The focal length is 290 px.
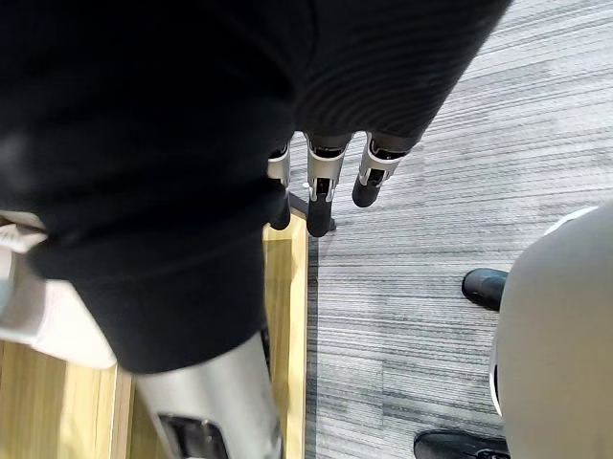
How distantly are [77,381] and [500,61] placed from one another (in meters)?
0.773

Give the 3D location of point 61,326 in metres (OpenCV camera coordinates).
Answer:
(-0.184, 0.067, 0.223)

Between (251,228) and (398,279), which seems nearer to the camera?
(251,228)

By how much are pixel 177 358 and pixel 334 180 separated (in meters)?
0.116

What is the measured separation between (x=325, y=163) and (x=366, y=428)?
58.9 cm

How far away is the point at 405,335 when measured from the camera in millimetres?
538

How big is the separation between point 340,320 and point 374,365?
104 mm

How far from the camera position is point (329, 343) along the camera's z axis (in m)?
0.602

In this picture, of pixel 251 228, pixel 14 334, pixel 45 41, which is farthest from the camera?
pixel 14 334

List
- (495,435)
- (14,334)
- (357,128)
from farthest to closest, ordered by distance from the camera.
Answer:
(495,435) → (14,334) → (357,128)

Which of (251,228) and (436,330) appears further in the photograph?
(436,330)

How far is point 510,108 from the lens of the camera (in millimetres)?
505

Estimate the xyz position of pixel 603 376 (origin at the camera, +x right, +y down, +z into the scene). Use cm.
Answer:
(13.6, 6.1, 12.4)

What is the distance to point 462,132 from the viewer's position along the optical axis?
0.534 m

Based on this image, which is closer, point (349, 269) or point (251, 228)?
point (251, 228)

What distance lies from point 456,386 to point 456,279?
0.597 feet

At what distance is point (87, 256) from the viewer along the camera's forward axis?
0.045 m

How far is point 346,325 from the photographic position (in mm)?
591

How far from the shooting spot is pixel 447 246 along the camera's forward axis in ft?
1.712

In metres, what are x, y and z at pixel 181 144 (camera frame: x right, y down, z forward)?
(-0.017, -0.014, 0.042)

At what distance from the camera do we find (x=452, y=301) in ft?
1.666

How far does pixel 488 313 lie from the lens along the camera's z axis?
1.584ft

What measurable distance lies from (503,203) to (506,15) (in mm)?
359
